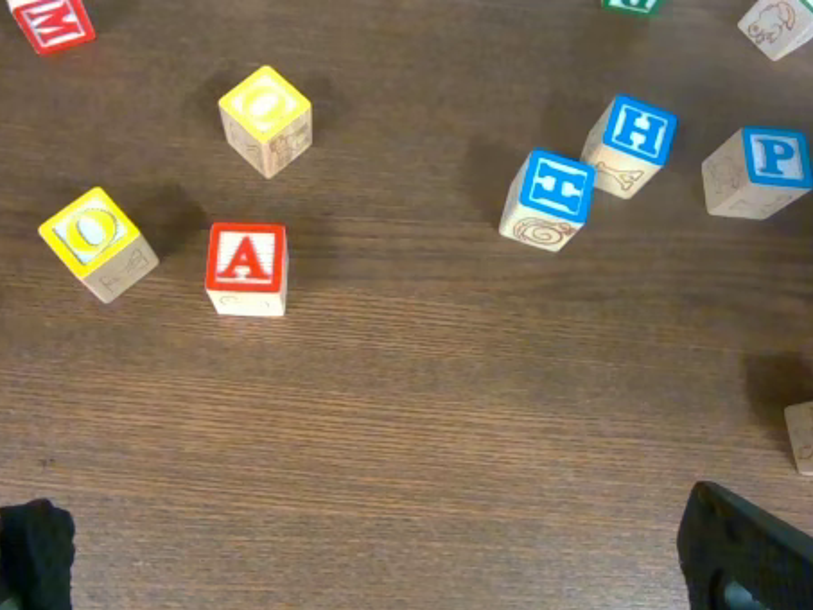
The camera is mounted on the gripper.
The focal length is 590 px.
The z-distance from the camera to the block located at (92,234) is 23 centimetres.
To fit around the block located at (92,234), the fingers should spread 4 centimetres.
